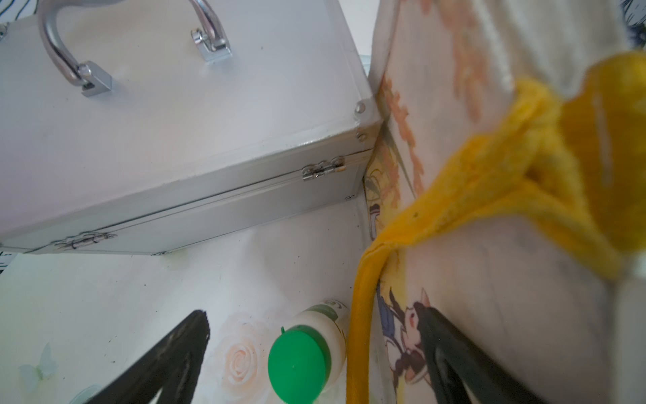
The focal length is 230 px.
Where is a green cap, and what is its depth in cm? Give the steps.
Pixel: (299, 364)
Opposite edges: (267, 364), (330, 364)
Size in the image = 330 - 267 = 63 px
Actual size ≈ 4.2 cm
Distance = focal length * actual size / size in the image = 230 * 4.2 / 63 = 15.3 cm
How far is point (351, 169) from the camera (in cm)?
18.1
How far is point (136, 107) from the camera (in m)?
0.143
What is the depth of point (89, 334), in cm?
26.4
